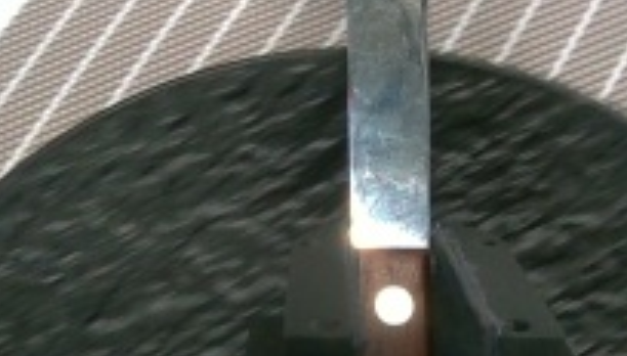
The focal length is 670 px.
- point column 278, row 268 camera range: 13.5 centimetres
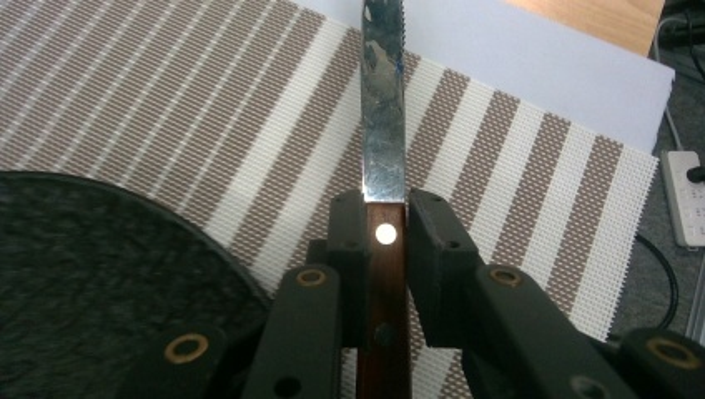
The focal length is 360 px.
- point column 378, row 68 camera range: 10.1 centimetres
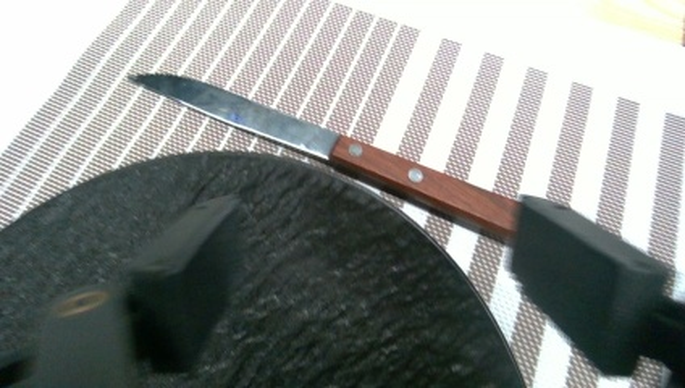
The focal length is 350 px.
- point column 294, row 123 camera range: 16.1 centimetres
